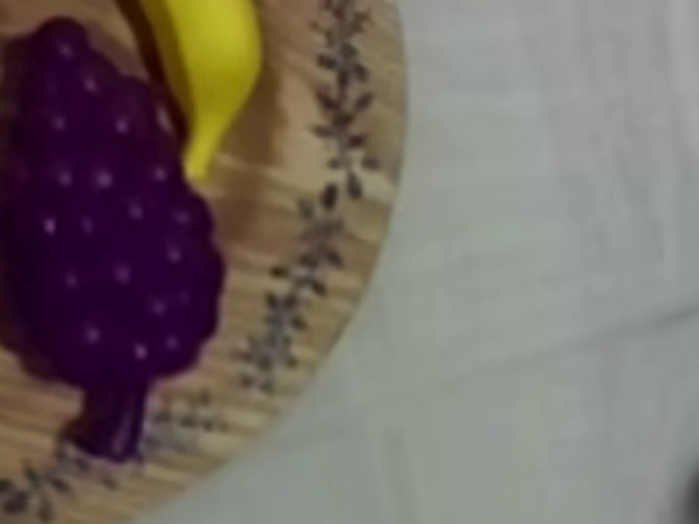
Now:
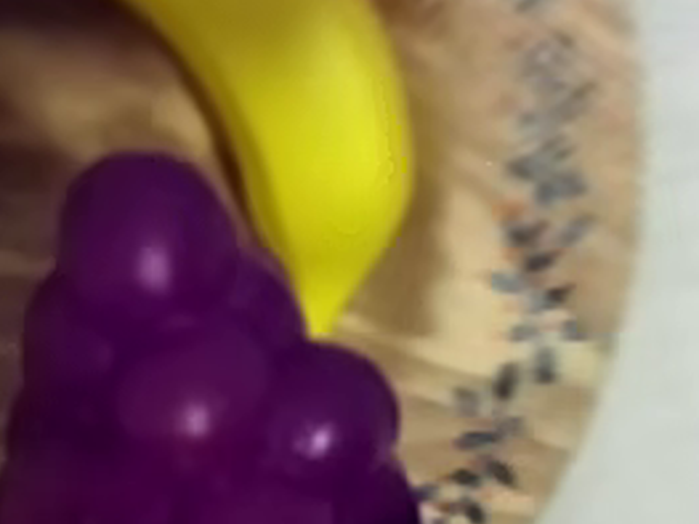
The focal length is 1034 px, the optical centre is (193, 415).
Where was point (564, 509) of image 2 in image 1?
[380, 300]
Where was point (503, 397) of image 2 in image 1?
[328, 206]
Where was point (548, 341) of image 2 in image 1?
[354, 170]
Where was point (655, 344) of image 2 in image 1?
[430, 194]
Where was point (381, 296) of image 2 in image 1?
[244, 141]
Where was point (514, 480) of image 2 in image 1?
[341, 263]
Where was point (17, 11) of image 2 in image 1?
out of view
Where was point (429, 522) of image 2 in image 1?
[285, 298]
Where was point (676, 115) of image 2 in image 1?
[428, 46]
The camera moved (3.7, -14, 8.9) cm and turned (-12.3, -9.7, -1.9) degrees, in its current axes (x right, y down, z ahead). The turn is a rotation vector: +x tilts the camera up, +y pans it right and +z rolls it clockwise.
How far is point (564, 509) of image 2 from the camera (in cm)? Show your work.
Same point in image 1: (380, 300)
Lens distortion: too large to triangulate
Depth by eye ≈ 25.8 cm
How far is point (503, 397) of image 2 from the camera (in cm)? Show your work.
Same point in image 1: (328, 206)
Lens distortion: too large to triangulate
Depth by eye ≈ 23.5 cm
